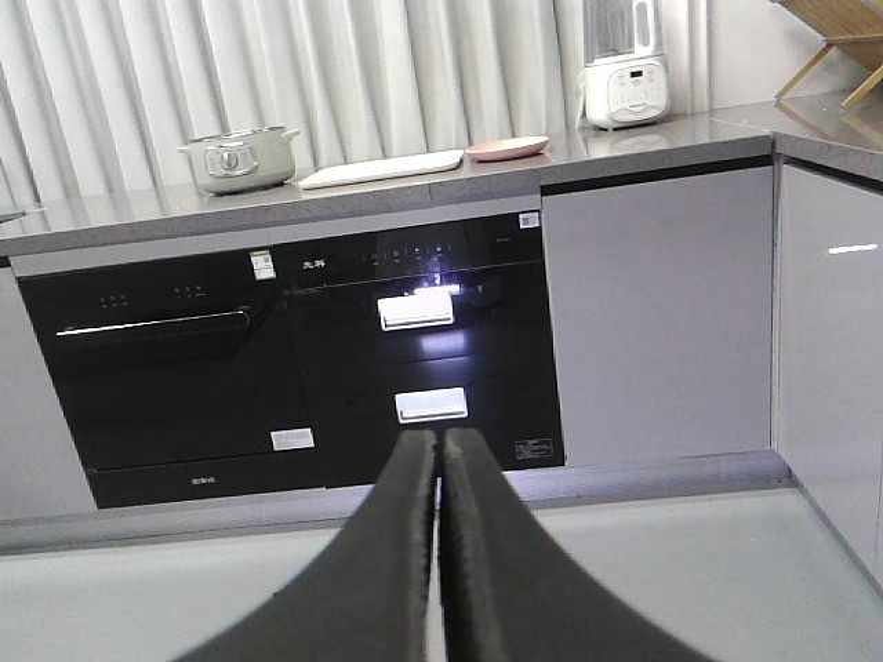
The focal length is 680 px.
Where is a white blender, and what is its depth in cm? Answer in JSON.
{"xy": [624, 82], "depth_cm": 171.6}
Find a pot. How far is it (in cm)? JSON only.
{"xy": [246, 159], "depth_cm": 161.6}
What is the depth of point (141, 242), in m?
1.501
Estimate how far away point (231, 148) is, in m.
1.603
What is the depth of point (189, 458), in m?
1.686
